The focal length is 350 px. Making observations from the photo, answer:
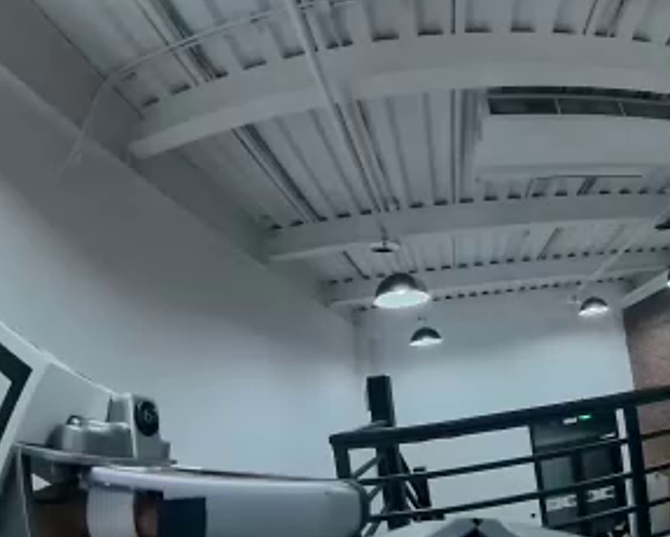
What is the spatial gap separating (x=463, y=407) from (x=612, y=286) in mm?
3622

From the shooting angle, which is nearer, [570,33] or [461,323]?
[570,33]

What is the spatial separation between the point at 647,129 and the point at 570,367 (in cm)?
472.7

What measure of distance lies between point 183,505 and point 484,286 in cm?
550.1

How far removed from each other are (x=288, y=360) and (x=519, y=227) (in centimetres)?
291.2

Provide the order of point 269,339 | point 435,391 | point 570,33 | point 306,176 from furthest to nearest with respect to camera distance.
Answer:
1. point 435,391
2. point 269,339
3. point 306,176
4. point 570,33

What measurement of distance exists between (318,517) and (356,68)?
2120 mm

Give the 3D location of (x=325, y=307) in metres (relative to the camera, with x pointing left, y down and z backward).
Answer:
(0.148, 0.571, -5.515)

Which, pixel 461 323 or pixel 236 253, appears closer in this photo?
pixel 236 253

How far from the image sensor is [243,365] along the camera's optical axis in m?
3.313

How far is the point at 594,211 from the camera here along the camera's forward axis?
3002 mm

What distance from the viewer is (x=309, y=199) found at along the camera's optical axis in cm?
357.7

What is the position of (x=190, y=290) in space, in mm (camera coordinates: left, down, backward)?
(1095, 140, -2825)

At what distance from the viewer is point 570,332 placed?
5.251 metres

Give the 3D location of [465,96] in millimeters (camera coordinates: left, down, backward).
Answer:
(-798, -1207, -2272)

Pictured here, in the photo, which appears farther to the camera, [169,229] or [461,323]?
[461,323]

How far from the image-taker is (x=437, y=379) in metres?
5.708

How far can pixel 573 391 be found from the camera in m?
4.843

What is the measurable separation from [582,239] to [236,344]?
4.470 m

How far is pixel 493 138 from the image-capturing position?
84.54 inches

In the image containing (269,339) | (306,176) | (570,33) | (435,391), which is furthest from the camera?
(435,391)

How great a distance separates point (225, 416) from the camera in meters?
2.893

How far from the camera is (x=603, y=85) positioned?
5.218 ft
